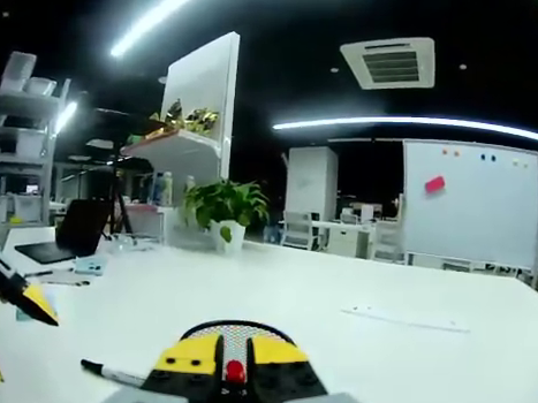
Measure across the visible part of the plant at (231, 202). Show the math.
True size ~ 35.4 cm
Edges: (185, 204), (266, 202)
Size in the image = sqrt((266 - 185)**2 + (204 - 202)**2) = 81 px
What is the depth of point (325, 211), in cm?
528.3
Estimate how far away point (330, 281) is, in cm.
65.0
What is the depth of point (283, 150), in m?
5.762
